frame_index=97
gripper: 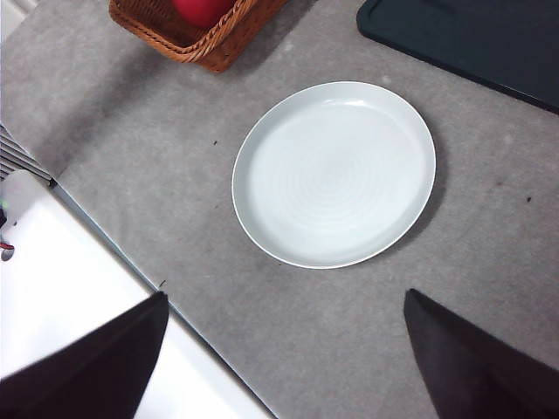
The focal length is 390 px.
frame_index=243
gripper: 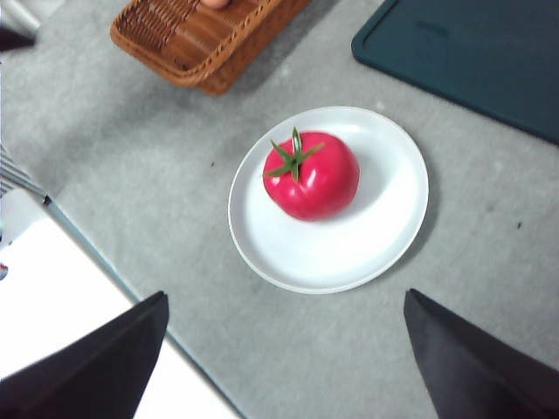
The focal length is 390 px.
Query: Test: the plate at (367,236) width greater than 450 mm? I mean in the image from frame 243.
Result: no
